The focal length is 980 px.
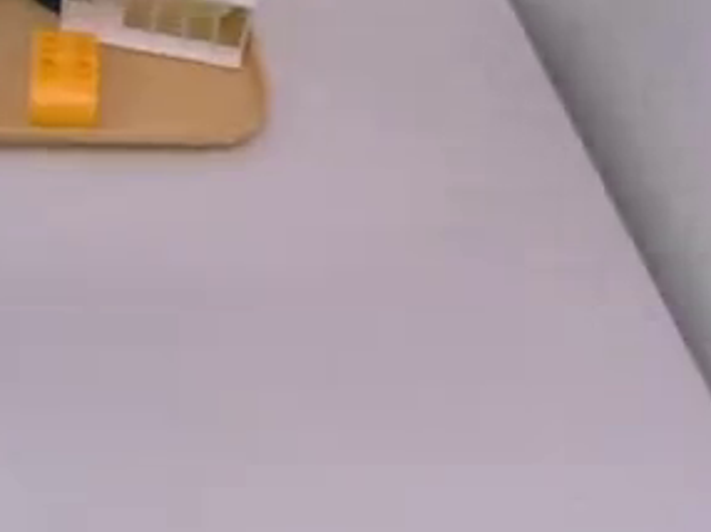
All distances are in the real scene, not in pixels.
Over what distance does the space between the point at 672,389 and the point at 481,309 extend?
98mm

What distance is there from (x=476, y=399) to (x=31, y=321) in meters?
0.196

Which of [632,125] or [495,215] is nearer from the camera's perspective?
[495,215]

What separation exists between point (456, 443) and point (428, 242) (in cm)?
10.7

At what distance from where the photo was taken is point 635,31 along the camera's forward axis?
56.0 cm

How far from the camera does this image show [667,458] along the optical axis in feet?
1.494

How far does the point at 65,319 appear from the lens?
1.310 ft

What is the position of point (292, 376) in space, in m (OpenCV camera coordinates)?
(-0.028, 0.047, 0.418)

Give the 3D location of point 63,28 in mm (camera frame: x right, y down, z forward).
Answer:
(-150, -122, 484)

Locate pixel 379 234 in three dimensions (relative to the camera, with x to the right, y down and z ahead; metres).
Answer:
(0.010, -0.015, 0.479)

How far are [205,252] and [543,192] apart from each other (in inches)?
7.58

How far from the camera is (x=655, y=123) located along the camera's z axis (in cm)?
55.0

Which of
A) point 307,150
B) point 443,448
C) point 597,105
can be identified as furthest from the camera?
point 597,105

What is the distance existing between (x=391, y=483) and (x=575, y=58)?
320mm

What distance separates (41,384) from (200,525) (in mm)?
85

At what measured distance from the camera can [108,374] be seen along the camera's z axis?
39.2 cm

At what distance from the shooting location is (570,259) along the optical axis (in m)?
0.509

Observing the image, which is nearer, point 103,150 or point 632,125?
point 103,150

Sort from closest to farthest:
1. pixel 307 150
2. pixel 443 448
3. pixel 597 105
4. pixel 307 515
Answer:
1. pixel 307 515
2. pixel 443 448
3. pixel 307 150
4. pixel 597 105

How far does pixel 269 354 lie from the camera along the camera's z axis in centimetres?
42.1

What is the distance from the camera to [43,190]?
0.433 metres

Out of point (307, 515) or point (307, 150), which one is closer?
point (307, 515)

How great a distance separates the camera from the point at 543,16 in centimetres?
63.4
